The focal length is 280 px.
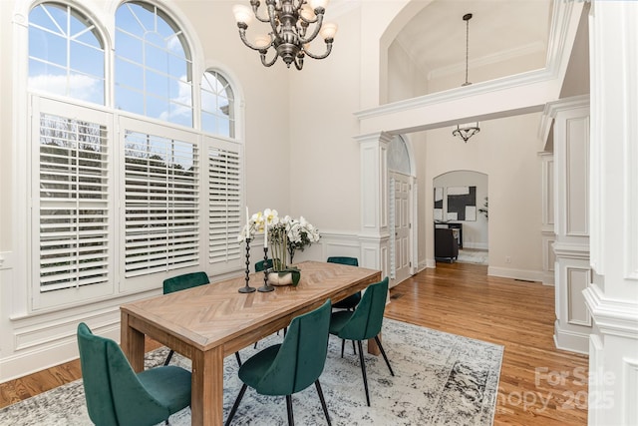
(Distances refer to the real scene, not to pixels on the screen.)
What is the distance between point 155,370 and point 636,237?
7.85ft

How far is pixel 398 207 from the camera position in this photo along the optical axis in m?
5.30

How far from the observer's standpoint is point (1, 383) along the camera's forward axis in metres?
2.26

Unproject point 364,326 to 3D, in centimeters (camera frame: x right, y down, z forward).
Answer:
(34, 85, 212)

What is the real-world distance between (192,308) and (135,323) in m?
0.35

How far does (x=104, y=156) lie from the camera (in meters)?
2.79

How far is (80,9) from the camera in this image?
2.70 meters

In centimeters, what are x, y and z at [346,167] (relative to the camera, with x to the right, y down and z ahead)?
(43, -72, 444)

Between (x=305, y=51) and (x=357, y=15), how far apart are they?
262cm

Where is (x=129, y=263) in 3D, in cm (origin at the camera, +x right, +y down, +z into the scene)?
(-199, 53, 298)

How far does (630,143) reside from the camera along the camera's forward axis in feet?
3.34

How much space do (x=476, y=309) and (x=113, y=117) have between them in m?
5.00

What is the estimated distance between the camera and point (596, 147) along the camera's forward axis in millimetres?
1139

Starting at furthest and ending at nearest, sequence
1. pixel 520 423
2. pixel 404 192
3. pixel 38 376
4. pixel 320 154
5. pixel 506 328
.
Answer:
pixel 404 192
pixel 320 154
pixel 506 328
pixel 38 376
pixel 520 423

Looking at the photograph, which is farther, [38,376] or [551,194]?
[551,194]

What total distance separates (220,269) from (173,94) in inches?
90.7

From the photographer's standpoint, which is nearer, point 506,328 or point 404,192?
point 506,328

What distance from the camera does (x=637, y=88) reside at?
1.01 metres

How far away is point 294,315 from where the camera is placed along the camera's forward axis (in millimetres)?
1826

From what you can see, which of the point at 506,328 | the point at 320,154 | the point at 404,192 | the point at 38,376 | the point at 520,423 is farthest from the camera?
the point at 404,192

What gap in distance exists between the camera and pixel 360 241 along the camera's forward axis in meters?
4.22

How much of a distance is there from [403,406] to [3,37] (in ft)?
13.7

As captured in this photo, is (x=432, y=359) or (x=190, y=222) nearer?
(x=432, y=359)
